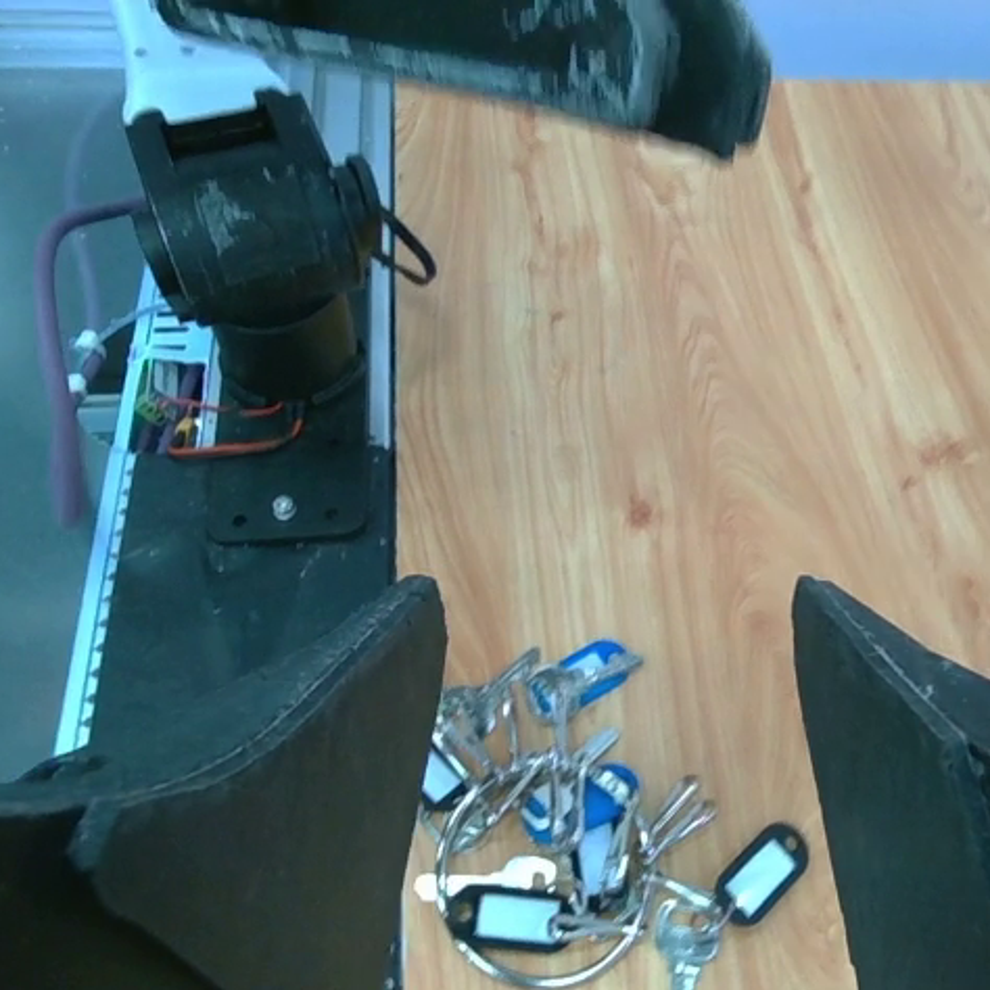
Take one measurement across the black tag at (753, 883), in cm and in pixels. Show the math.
Actual span ≈ 4.2 cm
Endpoints: (728, 912), (799, 833)
Apparent span = √((799 − 728)² + (912 − 833)²) = 106 px
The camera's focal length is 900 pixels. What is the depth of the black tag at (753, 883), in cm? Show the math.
Depth = focal length × actual span ÷ apparent span = 900 × 4.2 ÷ 106 = 35.7 cm
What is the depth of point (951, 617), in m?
0.423
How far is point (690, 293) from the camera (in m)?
0.515
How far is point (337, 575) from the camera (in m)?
0.401
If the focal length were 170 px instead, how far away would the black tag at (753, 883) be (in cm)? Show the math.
Depth = focal length × actual span ÷ apparent span = 170 × 4.2 ÷ 106 = 6.7 cm
